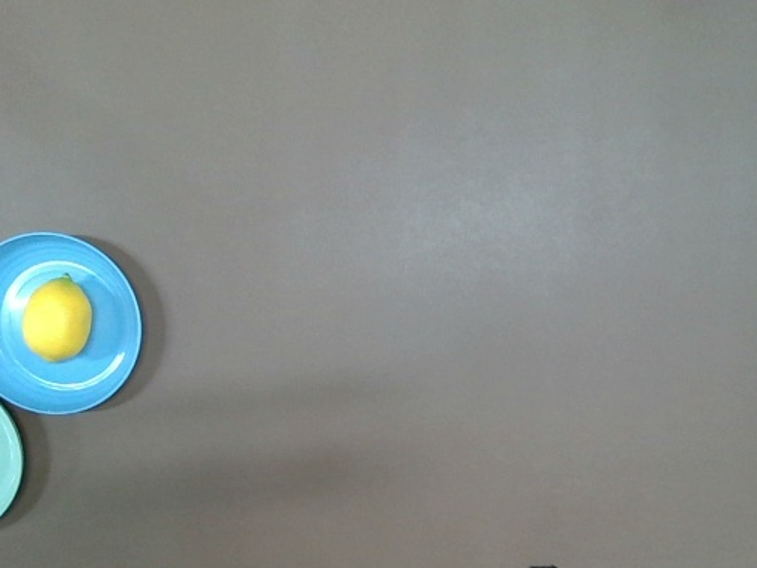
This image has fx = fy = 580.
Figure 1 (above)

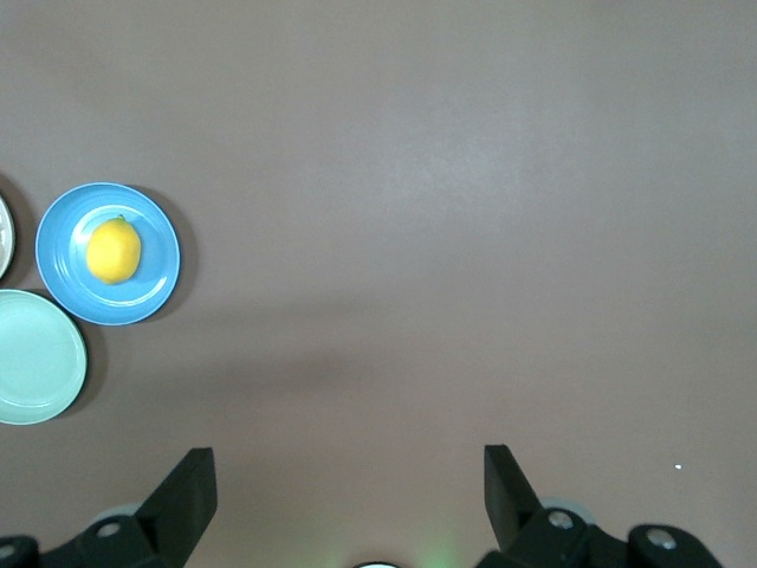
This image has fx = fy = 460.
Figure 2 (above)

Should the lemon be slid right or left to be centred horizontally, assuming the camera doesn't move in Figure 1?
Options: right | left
right
